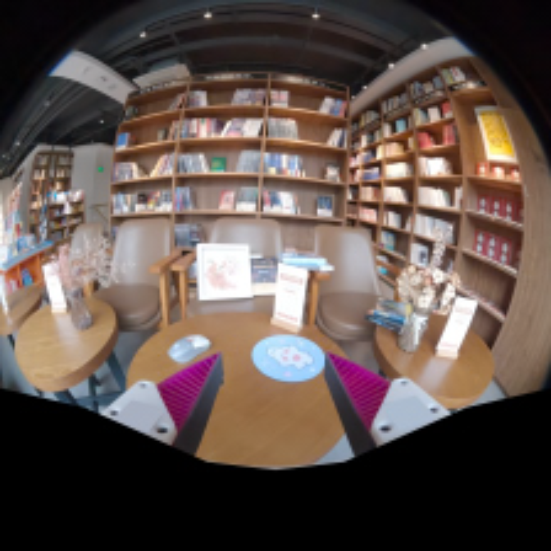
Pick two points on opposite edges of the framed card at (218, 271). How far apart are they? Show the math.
True size ≈ 27.1 cm
Endpoints: (198, 271), (249, 271)
Size in pixels = 249 − 198 = 51 px
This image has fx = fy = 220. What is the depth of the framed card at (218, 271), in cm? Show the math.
Depth = focal length × true size / size in pixels = 220 × 27.1 / 51 = 116.9 cm
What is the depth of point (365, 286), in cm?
133.4
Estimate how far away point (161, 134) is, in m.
1.677
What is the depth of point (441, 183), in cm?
174.4
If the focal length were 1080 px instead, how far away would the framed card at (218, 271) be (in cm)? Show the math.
Depth = focal length × true size / size in pixels = 1080 × 27.1 / 51 = 573.9 cm
